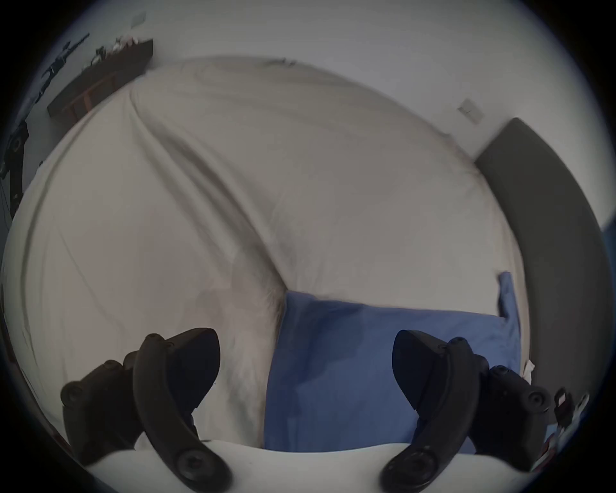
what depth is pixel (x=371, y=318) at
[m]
Estimated at 0.165 meters.

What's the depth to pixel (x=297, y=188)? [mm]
The depth is 215 millimeters.

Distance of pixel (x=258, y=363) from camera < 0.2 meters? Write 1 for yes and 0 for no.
1

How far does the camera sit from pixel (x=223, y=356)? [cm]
Estimated at 11.8 centimeters.

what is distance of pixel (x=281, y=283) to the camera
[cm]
The camera is 15.7 centimeters from pixel (x=281, y=283).

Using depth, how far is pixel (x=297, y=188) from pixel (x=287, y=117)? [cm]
It's about 19.8 centimeters.

